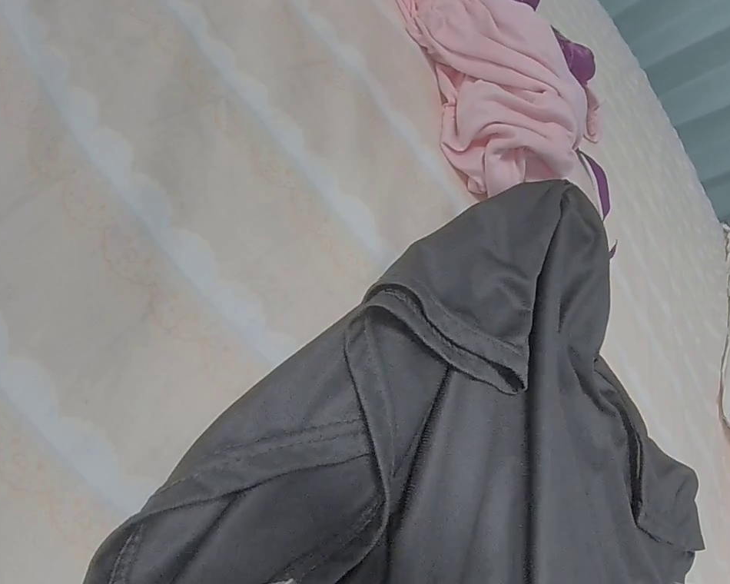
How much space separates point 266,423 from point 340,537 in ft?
0.18

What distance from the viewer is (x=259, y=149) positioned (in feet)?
0.65

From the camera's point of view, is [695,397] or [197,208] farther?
[695,397]

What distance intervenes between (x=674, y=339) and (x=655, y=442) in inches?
6.46

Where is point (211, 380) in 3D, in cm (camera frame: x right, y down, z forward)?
(-6.0, 3.1, 15.2)

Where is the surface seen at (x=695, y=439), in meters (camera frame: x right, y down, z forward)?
(0.402, 0.165, 0.355)

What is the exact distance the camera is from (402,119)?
10.05 inches

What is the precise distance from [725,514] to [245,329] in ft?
2.27

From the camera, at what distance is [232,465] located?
137 millimetres

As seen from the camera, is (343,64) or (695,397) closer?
(343,64)

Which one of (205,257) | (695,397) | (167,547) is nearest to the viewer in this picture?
(167,547)

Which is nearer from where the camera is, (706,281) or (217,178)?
(217,178)

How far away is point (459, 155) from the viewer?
0.865 feet

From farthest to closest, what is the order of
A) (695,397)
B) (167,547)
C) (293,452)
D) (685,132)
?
(685,132), (695,397), (293,452), (167,547)

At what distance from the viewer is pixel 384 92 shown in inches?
10.09

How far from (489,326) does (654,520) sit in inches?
9.95

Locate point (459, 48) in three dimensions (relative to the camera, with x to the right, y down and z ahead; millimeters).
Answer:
(57, -178, 272)

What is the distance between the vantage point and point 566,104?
0.25 m

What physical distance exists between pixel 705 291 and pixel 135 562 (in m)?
0.79

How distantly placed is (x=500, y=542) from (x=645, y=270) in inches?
14.84

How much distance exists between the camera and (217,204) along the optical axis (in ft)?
0.58

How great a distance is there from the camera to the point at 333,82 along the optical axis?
23.7cm

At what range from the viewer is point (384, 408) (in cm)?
17.0
